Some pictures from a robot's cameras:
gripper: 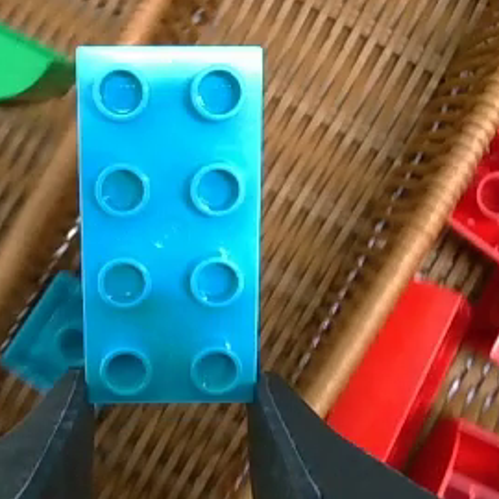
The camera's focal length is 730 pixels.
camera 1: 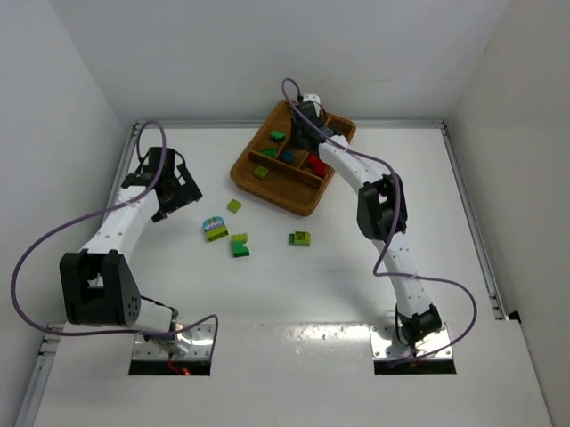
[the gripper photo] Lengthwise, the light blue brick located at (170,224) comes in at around 6.3 cm.
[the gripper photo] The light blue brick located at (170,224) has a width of 3.2 cm.
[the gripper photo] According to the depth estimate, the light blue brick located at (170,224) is 12.8 cm from the camera.
